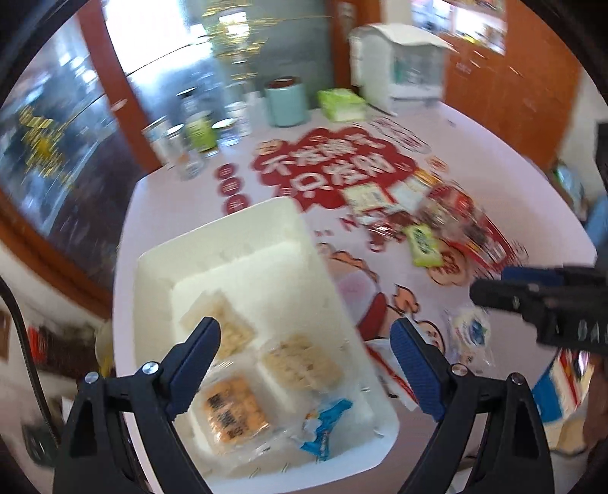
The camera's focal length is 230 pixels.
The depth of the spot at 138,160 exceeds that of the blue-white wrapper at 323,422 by thirty-three centimetres.
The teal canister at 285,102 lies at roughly fifty-two centimetres from the camera.
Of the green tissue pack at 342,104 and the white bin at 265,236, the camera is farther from the green tissue pack.
